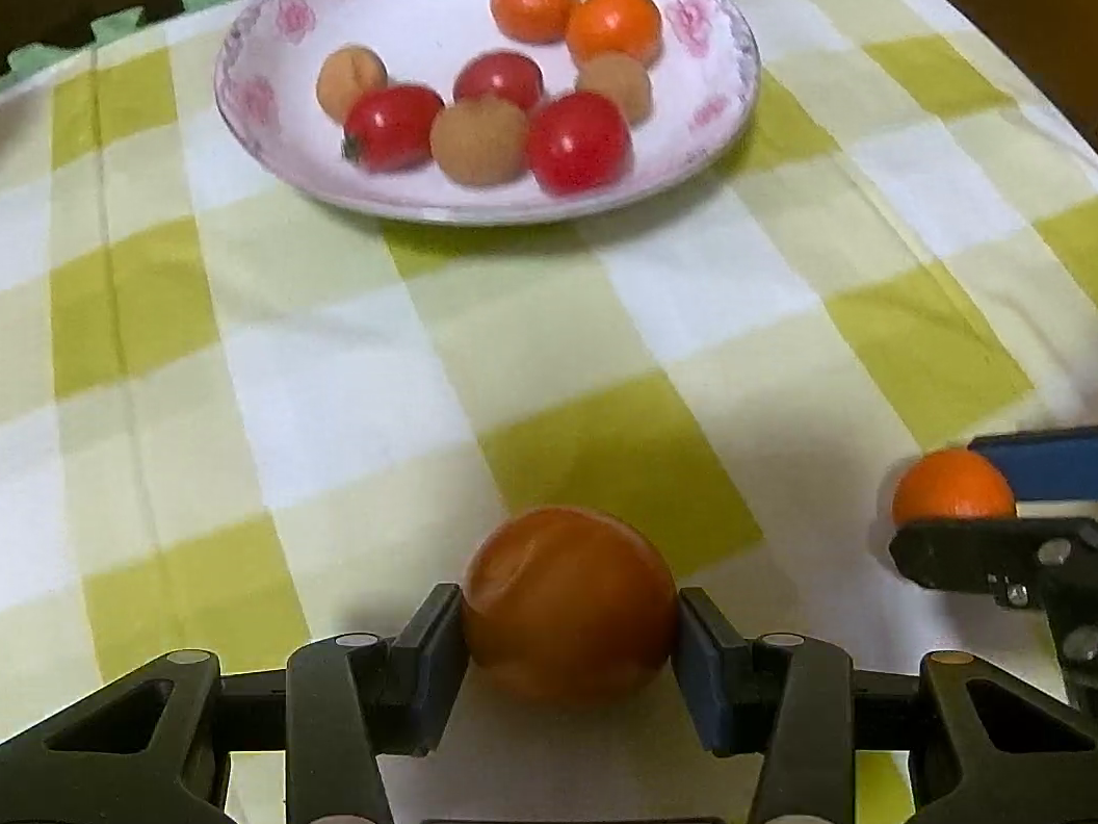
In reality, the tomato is 37 millimeters wide.
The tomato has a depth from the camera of 129 millimeters.
